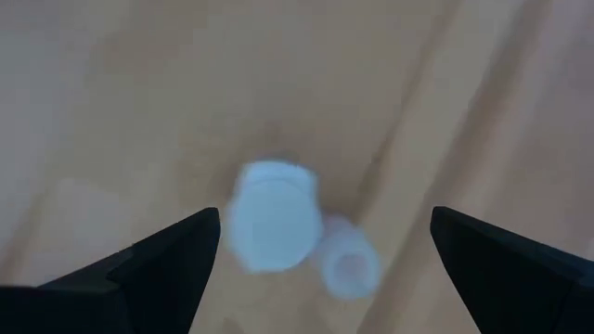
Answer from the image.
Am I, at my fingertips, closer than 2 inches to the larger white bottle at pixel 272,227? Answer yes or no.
yes
